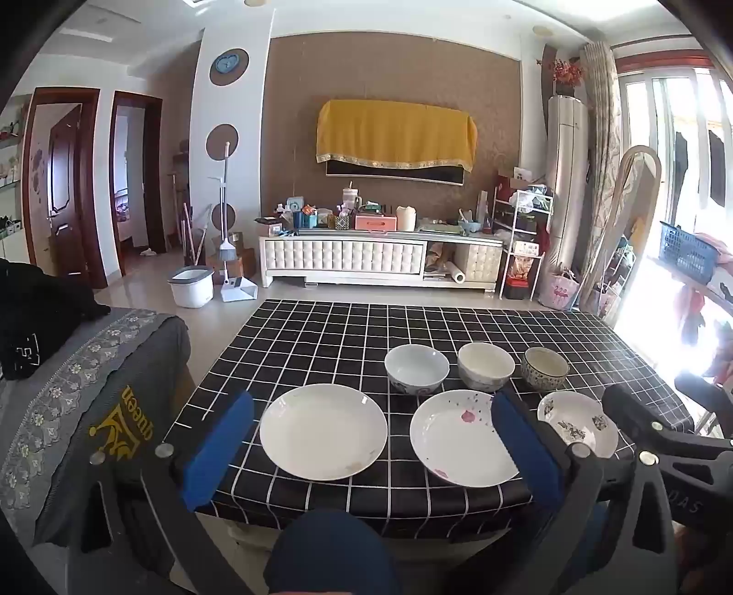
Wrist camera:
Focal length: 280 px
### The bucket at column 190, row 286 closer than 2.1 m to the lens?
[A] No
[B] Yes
[B]

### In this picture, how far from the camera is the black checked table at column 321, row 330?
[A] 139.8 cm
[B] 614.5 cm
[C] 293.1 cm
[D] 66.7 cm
[D]

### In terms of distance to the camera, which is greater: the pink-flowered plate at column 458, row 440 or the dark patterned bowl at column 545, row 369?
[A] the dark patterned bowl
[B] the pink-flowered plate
[A]

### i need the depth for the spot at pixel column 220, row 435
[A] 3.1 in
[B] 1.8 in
[A]

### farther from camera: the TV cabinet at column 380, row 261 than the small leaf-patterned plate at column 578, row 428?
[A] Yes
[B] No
[A]

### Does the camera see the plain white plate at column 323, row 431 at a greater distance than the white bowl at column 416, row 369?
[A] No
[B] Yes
[A]

